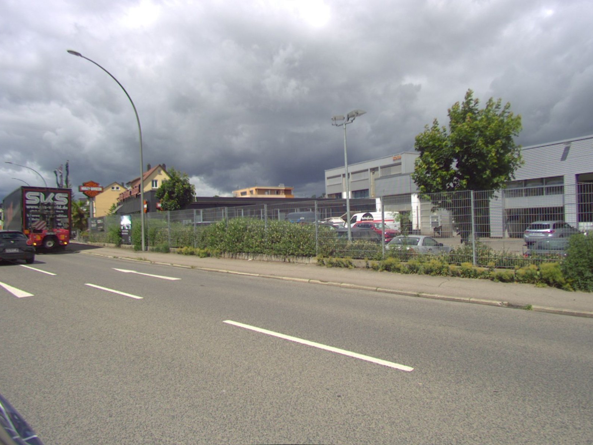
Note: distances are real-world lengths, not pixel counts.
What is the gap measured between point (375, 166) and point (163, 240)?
155ft

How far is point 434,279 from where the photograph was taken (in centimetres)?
922

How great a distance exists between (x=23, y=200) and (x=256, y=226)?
15.9m

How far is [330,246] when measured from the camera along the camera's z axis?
40.7 ft

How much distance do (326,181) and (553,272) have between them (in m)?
66.3

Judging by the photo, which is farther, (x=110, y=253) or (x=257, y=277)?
(x=110, y=253)

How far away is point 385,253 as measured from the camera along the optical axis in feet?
36.1

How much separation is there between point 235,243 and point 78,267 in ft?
20.0

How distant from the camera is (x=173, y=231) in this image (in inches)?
756

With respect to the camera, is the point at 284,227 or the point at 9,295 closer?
the point at 9,295

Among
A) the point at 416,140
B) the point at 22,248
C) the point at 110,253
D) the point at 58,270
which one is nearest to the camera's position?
the point at 416,140

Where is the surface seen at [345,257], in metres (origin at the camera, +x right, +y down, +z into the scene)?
(1.58, 1.11, 12.01)

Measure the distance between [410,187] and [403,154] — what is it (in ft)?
60.5

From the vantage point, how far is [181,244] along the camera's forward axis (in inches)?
729

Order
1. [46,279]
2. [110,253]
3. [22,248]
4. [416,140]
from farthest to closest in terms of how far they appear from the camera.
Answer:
[110,253] > [22,248] > [416,140] > [46,279]

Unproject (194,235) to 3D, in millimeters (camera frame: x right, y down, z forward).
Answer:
(-4934, 614, 17757)

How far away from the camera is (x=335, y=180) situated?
7130cm

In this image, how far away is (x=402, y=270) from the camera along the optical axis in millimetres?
10260

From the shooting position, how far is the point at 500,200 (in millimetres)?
9012

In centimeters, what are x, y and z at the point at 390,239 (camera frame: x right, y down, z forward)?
(273, 49, 1075)

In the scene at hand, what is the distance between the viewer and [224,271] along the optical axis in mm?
12334

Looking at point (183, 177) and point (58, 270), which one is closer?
point (58, 270)

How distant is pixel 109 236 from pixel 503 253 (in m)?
23.9
